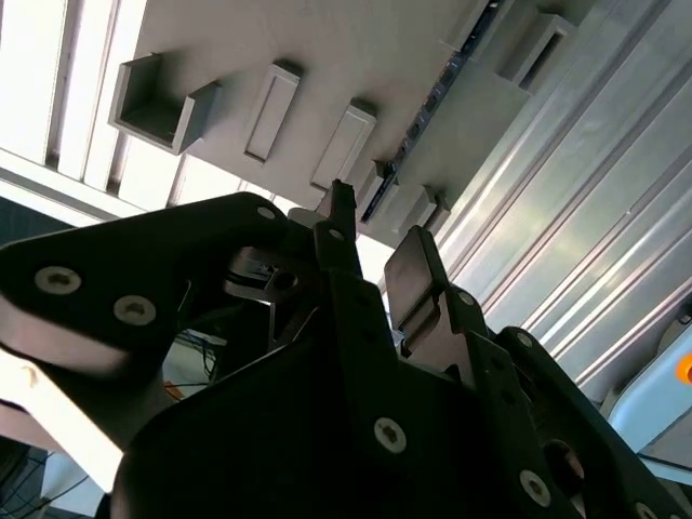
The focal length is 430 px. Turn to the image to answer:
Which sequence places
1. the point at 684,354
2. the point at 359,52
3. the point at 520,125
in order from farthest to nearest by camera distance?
the point at 684,354
the point at 520,125
the point at 359,52

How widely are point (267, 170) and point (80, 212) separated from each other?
5.52 inches

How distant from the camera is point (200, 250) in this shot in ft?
0.298

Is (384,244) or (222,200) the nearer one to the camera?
(222,200)

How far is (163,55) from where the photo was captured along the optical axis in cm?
23.6

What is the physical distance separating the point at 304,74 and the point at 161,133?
0.277 feet

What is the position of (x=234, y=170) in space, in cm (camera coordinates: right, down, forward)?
(-7.0, -5.4, 27.0)

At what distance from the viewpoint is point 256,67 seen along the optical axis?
23.7 centimetres

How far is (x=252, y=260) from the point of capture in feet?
0.348

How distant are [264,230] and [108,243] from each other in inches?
1.45

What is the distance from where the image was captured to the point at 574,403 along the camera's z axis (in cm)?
10.3

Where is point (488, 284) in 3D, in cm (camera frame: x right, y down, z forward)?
(10.5, 2.1, 31.5)

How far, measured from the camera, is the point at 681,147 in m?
0.258

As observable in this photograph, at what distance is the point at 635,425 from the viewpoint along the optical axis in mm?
334

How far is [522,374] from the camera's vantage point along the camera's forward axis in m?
0.114

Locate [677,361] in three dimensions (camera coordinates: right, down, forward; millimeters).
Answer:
(236, 75, 300)

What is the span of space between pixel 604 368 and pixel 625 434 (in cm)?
5.2

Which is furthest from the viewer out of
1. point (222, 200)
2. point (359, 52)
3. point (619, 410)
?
point (619, 410)

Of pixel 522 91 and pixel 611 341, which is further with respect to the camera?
pixel 611 341

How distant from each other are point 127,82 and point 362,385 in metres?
0.207

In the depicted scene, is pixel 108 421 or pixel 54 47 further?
pixel 54 47

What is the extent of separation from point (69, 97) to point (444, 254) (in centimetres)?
25.9

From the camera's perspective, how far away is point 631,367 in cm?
34.9
